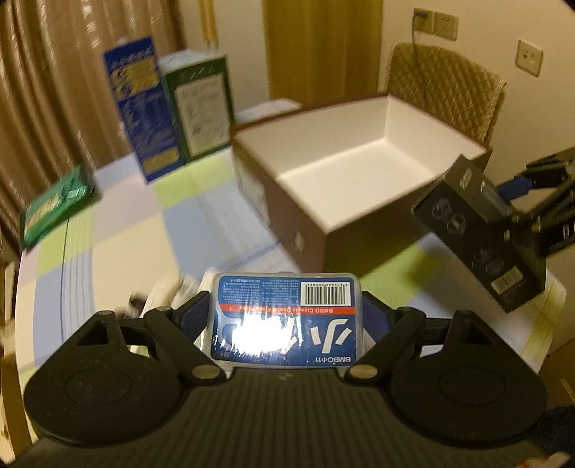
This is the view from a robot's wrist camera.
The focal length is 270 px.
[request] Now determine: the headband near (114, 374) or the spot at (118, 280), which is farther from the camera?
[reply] Not in view.
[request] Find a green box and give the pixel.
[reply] (201, 108)
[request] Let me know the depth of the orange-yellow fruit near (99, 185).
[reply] No orange-yellow fruit visible.
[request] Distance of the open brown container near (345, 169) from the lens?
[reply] Approx. 47.7 cm.
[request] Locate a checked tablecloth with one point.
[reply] (119, 245)
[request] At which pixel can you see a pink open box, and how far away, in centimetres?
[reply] Not found.
